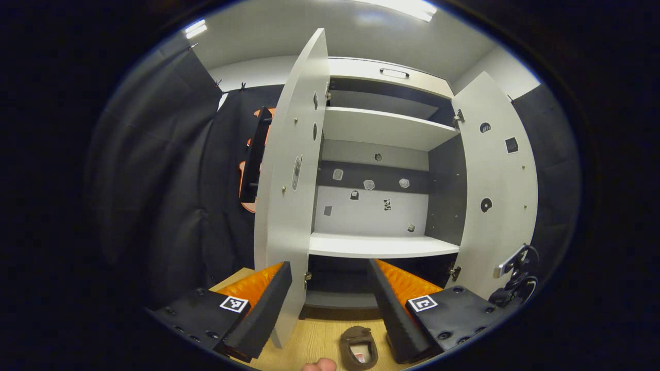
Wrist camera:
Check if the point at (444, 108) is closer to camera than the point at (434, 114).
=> yes
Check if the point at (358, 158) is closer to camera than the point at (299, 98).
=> no
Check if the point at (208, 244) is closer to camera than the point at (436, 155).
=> no
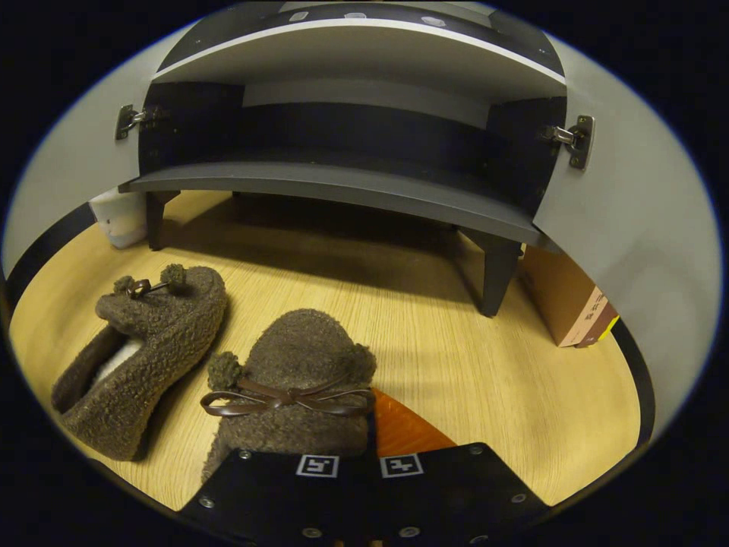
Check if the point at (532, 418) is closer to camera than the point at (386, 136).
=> yes
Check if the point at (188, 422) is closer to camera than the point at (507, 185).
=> yes
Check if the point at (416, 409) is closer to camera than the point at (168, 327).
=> no
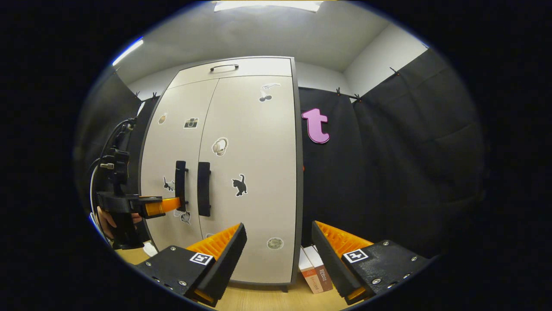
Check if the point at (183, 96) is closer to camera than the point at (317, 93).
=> yes
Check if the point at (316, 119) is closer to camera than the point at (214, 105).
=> no
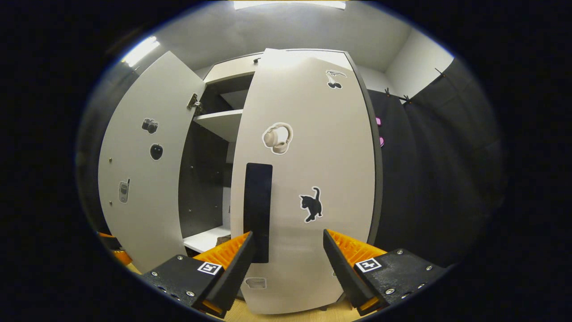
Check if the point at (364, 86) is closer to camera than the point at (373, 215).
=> no
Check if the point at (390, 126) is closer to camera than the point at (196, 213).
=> no
